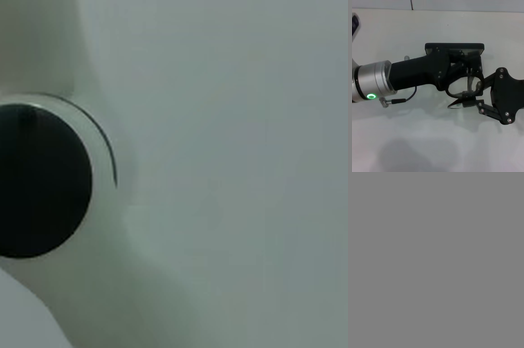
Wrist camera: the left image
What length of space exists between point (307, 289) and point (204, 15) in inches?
7.63

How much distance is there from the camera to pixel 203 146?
0.725 meters

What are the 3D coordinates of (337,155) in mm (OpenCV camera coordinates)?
(107, -11, 721)

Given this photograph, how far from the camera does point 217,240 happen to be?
0.717 metres

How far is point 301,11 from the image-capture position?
28.94 inches

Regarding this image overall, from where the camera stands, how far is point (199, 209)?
0.720 metres

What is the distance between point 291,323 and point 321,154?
11.3 centimetres

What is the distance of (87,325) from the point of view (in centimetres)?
42.2

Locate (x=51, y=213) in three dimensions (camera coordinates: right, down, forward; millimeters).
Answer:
(-45, 15, 403)

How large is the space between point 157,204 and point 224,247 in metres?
0.053

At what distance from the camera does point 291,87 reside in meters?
0.728

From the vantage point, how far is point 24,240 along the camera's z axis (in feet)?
1.325

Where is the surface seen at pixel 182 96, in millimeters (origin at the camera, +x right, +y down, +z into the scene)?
(6, -51, 730)

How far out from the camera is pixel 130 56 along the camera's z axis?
2.411ft

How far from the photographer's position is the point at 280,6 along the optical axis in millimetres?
736
